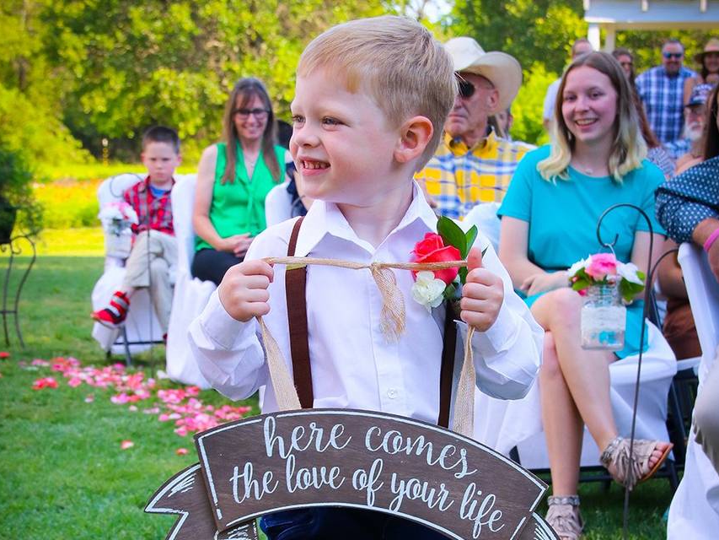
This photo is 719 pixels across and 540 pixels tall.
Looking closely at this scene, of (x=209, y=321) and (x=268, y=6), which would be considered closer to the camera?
(x=209, y=321)

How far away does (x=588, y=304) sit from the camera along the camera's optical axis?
323 centimetres

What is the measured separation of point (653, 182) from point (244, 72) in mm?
22277

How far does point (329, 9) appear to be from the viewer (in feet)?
88.9

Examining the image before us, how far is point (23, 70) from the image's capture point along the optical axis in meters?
33.3

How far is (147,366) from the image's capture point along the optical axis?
7.45 meters

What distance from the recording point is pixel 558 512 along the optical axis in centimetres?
348

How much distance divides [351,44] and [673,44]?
8.56m

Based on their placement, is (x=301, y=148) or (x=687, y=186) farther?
(x=687, y=186)

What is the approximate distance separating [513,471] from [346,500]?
0.94 ft

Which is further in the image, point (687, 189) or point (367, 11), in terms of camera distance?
point (367, 11)

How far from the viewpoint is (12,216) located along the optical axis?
304 inches

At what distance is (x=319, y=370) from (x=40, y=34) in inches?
1115

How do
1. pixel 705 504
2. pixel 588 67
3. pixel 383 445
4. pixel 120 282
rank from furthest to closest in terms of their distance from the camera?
pixel 120 282, pixel 588 67, pixel 705 504, pixel 383 445

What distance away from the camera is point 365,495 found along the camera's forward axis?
1643 millimetres

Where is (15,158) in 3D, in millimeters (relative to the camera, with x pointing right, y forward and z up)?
(-2783, 7997, 904)

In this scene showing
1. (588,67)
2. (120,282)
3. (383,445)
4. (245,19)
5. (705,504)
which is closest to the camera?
(383,445)

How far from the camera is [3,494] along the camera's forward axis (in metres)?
4.07

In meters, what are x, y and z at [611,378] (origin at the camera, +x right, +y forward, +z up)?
(0.95, 3.74, -0.41)

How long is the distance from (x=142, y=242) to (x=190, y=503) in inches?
233

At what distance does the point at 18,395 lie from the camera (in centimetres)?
608

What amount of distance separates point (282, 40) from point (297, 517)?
24.6 meters

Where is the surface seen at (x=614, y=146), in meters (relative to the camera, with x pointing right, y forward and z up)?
(1.07, 4.14, 0.52)
